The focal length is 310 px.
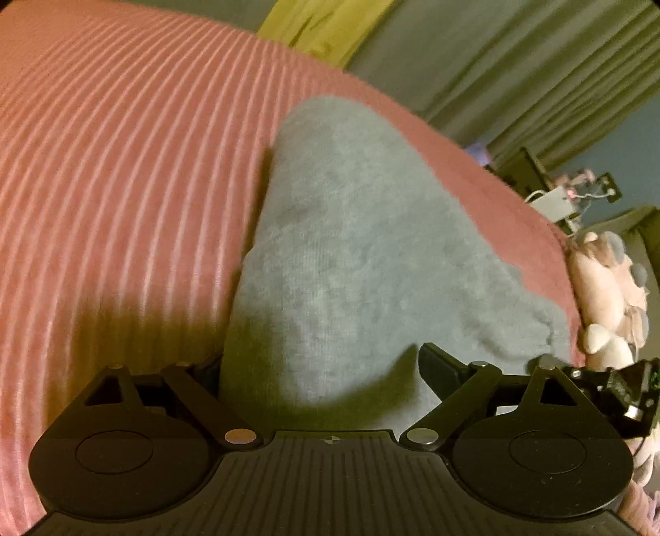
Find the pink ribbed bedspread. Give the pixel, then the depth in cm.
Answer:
(123, 164), 15.9 cm

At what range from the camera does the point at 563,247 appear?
26.72 inches

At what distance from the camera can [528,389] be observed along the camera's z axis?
70mm

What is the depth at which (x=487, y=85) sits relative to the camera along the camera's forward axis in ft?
3.661

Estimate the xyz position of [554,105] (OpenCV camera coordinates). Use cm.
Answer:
(120.7, -87.0, 115.5)

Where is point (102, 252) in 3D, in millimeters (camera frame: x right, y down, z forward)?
(-121, -8, 134)

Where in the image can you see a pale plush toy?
(610, 288)

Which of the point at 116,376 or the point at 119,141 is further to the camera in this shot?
the point at 119,141

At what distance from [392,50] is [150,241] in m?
1.257

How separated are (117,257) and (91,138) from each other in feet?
0.314

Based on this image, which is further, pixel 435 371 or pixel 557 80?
pixel 557 80

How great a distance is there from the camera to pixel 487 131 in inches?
54.78

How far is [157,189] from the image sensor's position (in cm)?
16.6

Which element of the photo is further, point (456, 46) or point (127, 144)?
point (456, 46)

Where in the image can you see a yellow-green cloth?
(322, 24)

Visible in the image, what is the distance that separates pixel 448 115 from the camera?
1312 millimetres

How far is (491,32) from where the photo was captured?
0.858m

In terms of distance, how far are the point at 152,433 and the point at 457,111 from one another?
1.613 meters

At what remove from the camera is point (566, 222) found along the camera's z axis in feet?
4.067

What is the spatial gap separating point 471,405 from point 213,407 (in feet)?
0.221
